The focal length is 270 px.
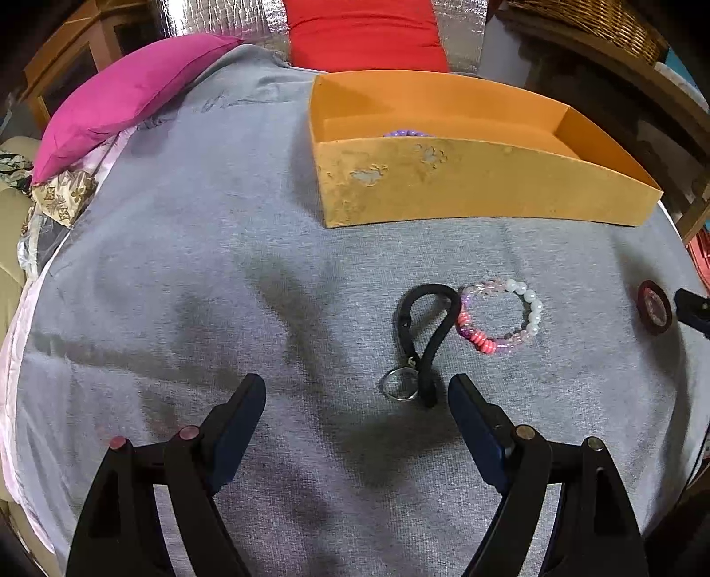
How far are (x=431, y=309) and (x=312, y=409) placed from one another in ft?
0.267

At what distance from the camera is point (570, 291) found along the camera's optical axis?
14.3 centimetres

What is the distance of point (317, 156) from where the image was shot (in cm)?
12.3

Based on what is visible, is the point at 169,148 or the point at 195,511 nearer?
the point at 195,511

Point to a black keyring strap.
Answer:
(428,331)

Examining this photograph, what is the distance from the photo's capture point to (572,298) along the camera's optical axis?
0.460 feet

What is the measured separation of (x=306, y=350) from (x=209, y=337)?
61 millimetres

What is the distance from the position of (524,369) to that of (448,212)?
0.109 metres

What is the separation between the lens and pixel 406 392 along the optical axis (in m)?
0.125

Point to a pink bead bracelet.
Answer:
(502, 315)

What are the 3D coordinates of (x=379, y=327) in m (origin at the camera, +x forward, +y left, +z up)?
(0.142, -0.013, -0.012)

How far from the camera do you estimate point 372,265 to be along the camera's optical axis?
0.525 ft

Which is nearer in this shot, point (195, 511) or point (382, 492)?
point (195, 511)

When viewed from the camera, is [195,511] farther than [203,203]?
No

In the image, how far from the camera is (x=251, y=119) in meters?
0.288

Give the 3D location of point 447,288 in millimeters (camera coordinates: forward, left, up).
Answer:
(145, -51, 9)

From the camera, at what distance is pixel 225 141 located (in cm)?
26.1

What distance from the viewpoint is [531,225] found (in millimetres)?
169

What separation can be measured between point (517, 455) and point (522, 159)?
157 millimetres
